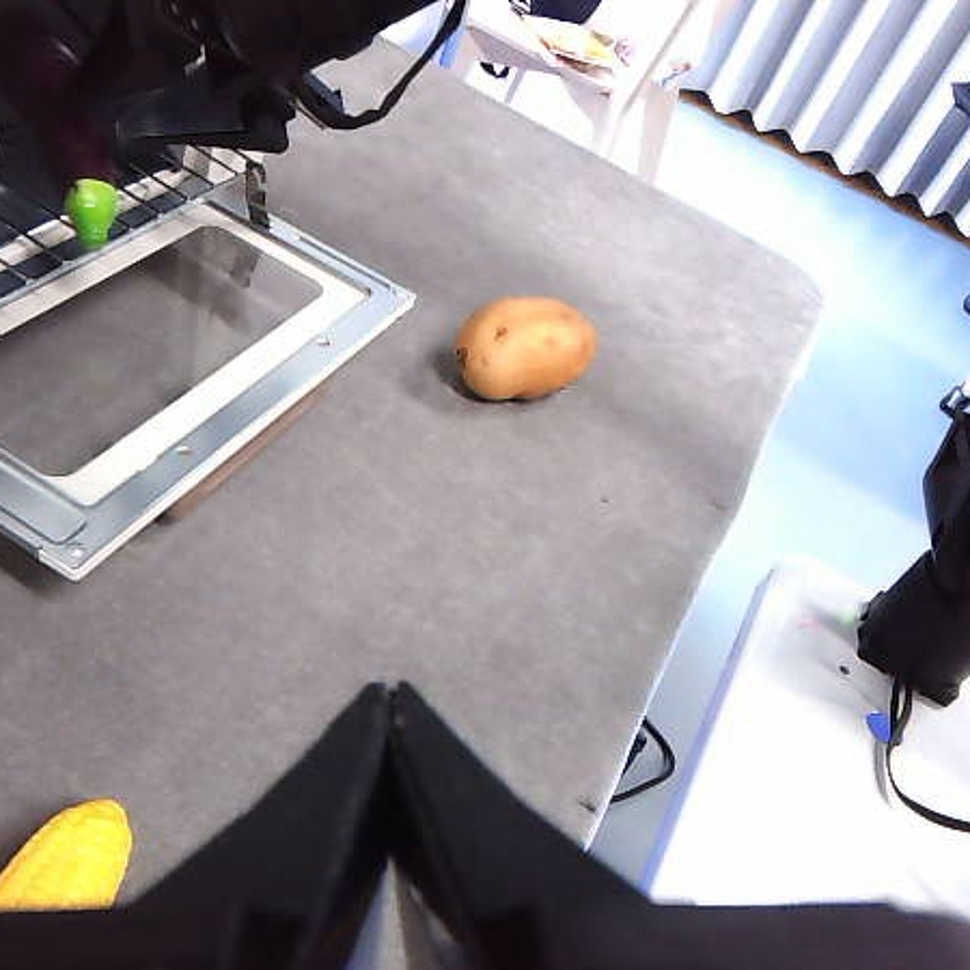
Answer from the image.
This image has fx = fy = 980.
> Width of the brown potato at (529, 345) please. Give it in metres. Roughly is fine.
~0.06 metres
> Need depth of the table at (501, 585) from the camera. Give it in metres. Roughly is fine.
~0.52 metres
> In this picture, how far from the camera is the brown potato at (529, 345)? Give it in metres. Roughly is fine.
~0.58 metres
> how long is the brown potato at (529, 345)
Give it in metres. Roughly is fine.
~0.09 metres
> Depth reading at the eggplant at (93, 210)? Give it in metres. Roughly is fine.
~0.51 metres
